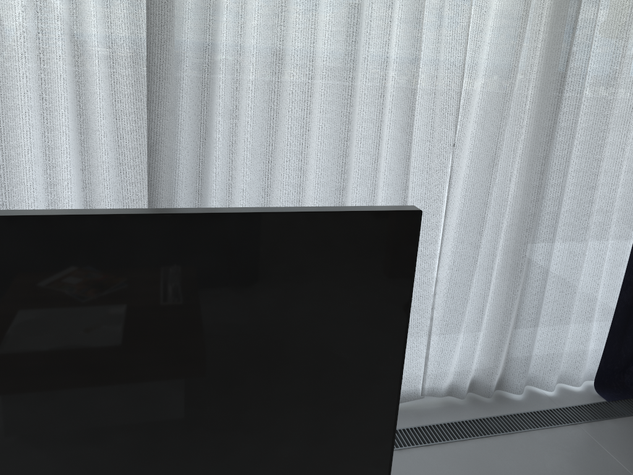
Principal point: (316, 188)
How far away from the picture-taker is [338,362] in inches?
23.4

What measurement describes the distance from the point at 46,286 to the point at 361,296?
0.31 m

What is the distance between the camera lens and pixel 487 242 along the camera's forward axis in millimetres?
2238

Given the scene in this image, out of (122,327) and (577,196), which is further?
(577,196)

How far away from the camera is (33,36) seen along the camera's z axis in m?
1.63

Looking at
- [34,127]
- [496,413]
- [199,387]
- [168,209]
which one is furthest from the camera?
[496,413]

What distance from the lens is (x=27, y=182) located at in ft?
5.76

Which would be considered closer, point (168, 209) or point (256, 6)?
point (168, 209)

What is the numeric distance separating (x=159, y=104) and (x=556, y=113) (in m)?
1.47

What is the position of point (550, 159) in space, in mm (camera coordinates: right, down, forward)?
(954, -120, 2227)

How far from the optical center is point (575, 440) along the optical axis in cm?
219

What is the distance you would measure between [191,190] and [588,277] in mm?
1779

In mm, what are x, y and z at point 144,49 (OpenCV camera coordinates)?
(-540, -435, 1712)

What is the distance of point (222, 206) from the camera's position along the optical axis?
1886 millimetres

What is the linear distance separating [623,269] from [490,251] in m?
0.68

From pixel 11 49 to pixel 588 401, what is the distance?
2.67m

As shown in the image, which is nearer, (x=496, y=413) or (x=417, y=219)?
(x=417, y=219)

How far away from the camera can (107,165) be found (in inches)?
71.1

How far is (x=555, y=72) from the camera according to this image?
81.8 inches

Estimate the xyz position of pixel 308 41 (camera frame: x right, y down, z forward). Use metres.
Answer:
(-0.03, -0.49, 1.81)

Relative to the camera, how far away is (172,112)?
1.78m

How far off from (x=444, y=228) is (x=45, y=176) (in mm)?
1432

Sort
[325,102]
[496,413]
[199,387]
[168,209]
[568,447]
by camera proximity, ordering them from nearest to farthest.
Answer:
[168,209] < [199,387] < [325,102] < [568,447] < [496,413]
